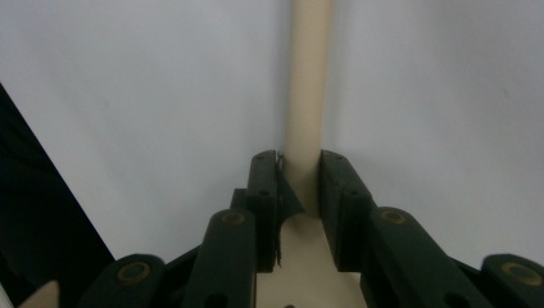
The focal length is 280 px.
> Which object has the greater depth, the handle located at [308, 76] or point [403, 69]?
Point [403, 69].
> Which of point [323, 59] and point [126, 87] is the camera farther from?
Point [126, 87].
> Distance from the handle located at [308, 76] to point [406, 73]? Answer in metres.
0.046 m.
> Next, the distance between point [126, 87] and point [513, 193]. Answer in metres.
0.168 m.
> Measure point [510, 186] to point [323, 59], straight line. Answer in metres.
0.093 m.
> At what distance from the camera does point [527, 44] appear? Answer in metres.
0.105 m.
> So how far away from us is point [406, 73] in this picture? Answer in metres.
0.109 m.
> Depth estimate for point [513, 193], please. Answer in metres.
0.112 m.
